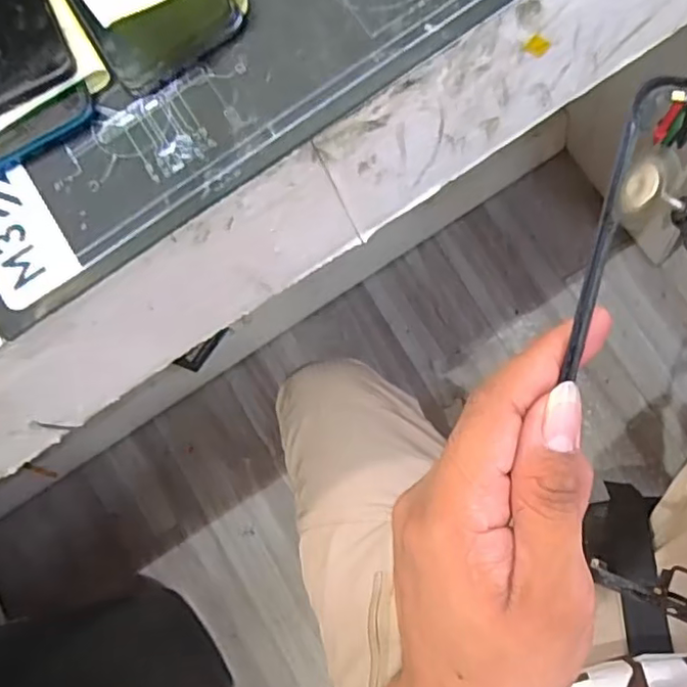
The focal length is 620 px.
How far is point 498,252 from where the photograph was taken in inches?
42.69

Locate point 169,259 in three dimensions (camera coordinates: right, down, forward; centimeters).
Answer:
(-8.8, -4.1, 36.8)

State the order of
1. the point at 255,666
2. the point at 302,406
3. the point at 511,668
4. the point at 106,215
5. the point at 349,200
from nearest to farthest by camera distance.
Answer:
the point at 511,668
the point at 106,215
the point at 349,200
the point at 302,406
the point at 255,666

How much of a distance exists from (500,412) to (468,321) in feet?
3.017

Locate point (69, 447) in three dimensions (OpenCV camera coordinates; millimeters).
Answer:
(-452, 193, 1159)

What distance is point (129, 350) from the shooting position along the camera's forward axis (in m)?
0.432

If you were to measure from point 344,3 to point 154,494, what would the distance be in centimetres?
99.5

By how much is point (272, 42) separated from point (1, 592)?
3.713ft

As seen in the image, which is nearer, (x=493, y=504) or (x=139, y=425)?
(x=493, y=504)

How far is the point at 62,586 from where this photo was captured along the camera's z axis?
1.134 meters

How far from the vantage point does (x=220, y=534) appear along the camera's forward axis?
1120 mm

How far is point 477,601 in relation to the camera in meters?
0.174

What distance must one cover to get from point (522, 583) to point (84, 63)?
345mm

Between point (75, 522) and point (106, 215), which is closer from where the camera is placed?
point (106, 215)

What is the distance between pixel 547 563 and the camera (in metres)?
0.175

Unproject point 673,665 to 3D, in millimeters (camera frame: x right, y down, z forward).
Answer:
(191, 188, 310)

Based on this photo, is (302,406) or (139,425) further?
(139,425)

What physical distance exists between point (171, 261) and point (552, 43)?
24.8 cm

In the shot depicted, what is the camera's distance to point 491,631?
172 mm

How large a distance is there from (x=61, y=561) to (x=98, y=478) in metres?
0.153

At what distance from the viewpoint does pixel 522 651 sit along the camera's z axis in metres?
0.172

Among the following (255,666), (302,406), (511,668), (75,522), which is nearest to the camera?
(511,668)

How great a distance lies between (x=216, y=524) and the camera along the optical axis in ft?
3.691
